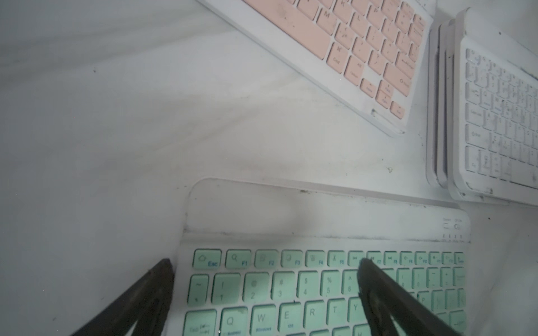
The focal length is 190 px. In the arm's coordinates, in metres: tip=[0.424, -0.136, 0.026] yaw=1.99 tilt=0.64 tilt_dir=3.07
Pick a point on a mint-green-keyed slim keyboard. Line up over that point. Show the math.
Mint-green-keyed slim keyboard: pixel (262, 282)
Going straight down, the gripper lands at: (259, 259)
Gap right in the picture: about 0.002 m
Gap up in the picture: about -0.012 m
Picture right, in the arm's axes = (cos(yaw), sin(yaw)) = (cos(1.99), sin(1.99)) = (-0.407, 0.913)
Picture up, in the arm's axes = (-sin(yaw), cos(yaw)) = (-0.913, -0.407)
Move = gap right * picture right + gap up * picture up = 0.002 * (-0.407, 0.913) + (-0.012) * (-0.913, -0.407) = (0.010, 0.007) m
New position = tip + move = (0.424, -0.136) + (0.010, 0.007) = (0.434, -0.129) m
Distance to move = sqrt(0.010^2 + 0.007^2) = 0.012 m
Lined up already (within 0.02 m)? 0.012 < 0.02, so yes
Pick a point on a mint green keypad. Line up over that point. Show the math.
Mint green keypad: pixel (309, 278)
Going straight down, the gripper lands at: (259, 259)
Gap right in the picture: about 0.033 m
Gap up in the picture: about -0.014 m
Picture right, in the arm's axes = (cos(yaw), sin(yaw)) = (cos(1.99), sin(1.99)) = (-0.407, 0.913)
Picture up, in the arm's axes = (-sin(yaw), cos(yaw)) = (-0.913, -0.407)
Move = gap right * picture right + gap up * picture up = 0.033 * (-0.407, 0.913) + (-0.014) * (-0.913, -0.407) = (-0.001, 0.036) m
New position = tip + move = (0.424, -0.136) + (-0.001, 0.036) = (0.423, -0.100) m
Distance to move = sqrt((-0.001)^2 + 0.036^2) = 0.036 m
Lined up already (within 0.02 m)? 0.036 >= 0.02, so no
